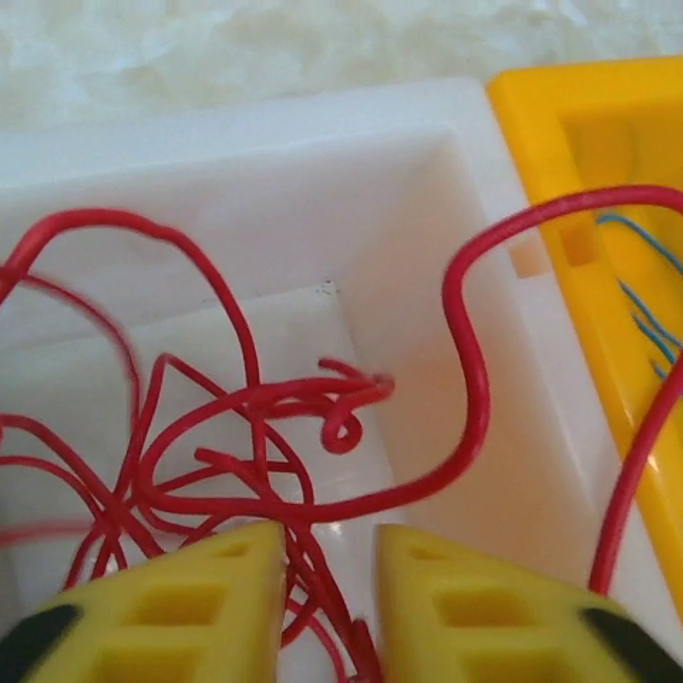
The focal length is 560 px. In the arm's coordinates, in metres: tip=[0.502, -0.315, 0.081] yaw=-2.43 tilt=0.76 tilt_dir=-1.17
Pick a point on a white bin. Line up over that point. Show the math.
White bin: pixel (306, 155)
Where the gripper would land: (271, 530)
Offset right in the image ≈ -0.010 m (measured in the arm's xy plane; from this camera angle, the point appears right of the landing spot)
Offset up in the image ≈ 0.062 m
Image right, in the arm's axes = (cos(yaw), sin(yaw)) = (cos(-2.43), sin(-2.43)) = (-0.757, -0.653)
Image up, in the arm's axes = (-sin(yaw), cos(yaw)) = (0.653, -0.757)
Move = offset right × image right + offset up × image up = -0.010 × (-0.757, -0.653) + 0.062 × (0.653, -0.757) = (0.048, -0.040) m
Target = tip + move = (0.502, -0.315) + (0.048, -0.040) = (0.550, -0.355) m
Distance to move = √(0.048² + (-0.040)²) = 0.062 m
Lined up already (within 0.02 m)? 0.062 ≥ 0.02, so no
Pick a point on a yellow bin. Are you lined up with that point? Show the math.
Yellow bin: pixel (619, 143)
Where the gripper would land: (271, 530)
Offset right in the image ≈ 0.061 m
Offset up in the image ≈ 0.082 m
Image right, in the arm's axes = (cos(yaw), sin(yaw)) = (cos(-2.43), sin(-2.43)) = (-0.757, -0.653)
Image up, in the arm's axes = (-sin(yaw), cos(yaw)) = (0.653, -0.757)
Move = offset right × image right + offset up × image up = 0.061 × (-0.757, -0.653) + 0.082 × (0.653, -0.757) = (0.007, -0.102) m
Target = tip + move = (0.502, -0.315) + (0.007, -0.102) = (0.509, -0.417) m
Distance to move = √(0.007² + (-0.102)²) = 0.102 m
Lined up (within 0.02 m)? 0.102 ≥ 0.02, so no
